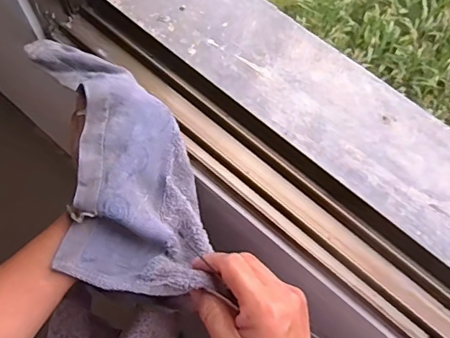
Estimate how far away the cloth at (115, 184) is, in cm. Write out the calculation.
Opposite edges: (109, 61), (141, 295)
True size ≈ 20.5 cm
Size in pixels = √((141 - 109)² + (295 - 61)²) = 236 px
Focal length ≈ 480 px
Distance from the camera = focal length × true size / size in pixels = 480 × 20.5 / 236 = 41.7 cm
